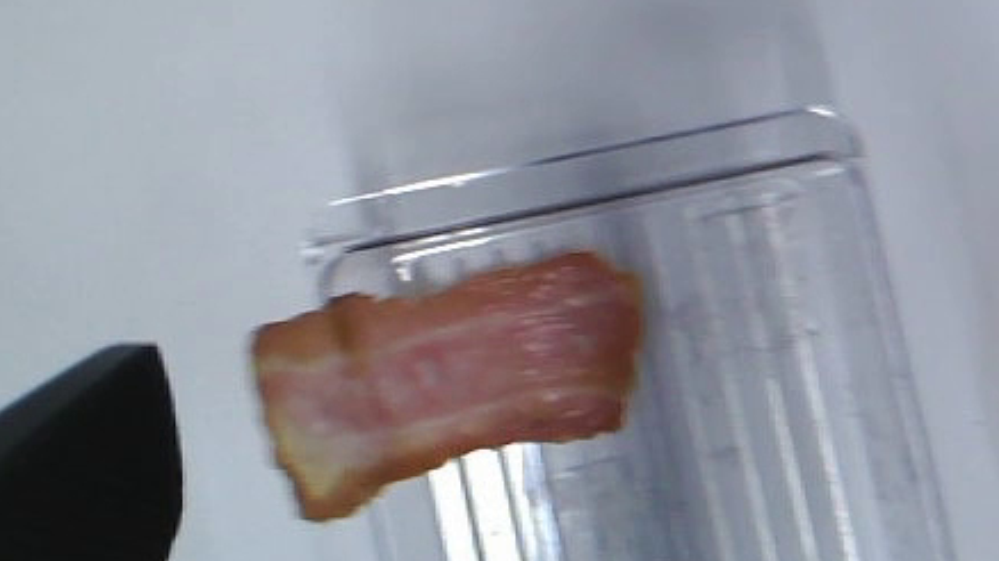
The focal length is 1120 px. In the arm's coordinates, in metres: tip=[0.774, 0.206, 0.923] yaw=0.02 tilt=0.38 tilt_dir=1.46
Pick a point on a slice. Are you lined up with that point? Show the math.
Slice: pixel (377, 388)
Going straight down, the gripper lands at: (577, 241)
Gap right in the picture ≈ -0.049 m
Gap up in the picture ≈ -0.032 m
Picture right, in the arm's axes = (cos(yaw), sin(yaw)) = (cos(0.02), sin(0.02)) = (1.000, 0.020)
Picture up, in the arm's axes = (-sin(yaw), cos(yaw)) = (-0.020, 1.000)
Move = gap right × picture right + gap up × picture up = -0.049 × (1.000, 0.020) + (-0.032) × (-0.020, 1.000) = (-0.048, -0.033) m
Target = tip + move = (0.774, 0.206) + (-0.048, -0.033) = (0.726, 0.173) m
Distance to move = √((-0.048)² + (-0.033)²) = 0.058 m
Lined up (within 0.02 m)? 0.058 ≥ 0.02, so no
